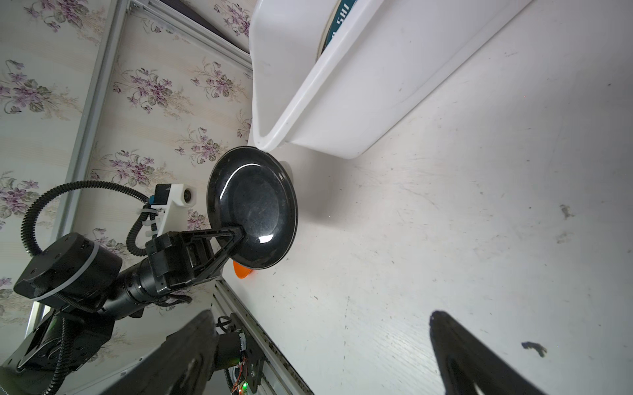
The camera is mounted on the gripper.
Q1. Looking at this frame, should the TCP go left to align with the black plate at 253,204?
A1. Yes.

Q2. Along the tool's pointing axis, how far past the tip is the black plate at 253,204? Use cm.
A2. ~21.1 centimeters.

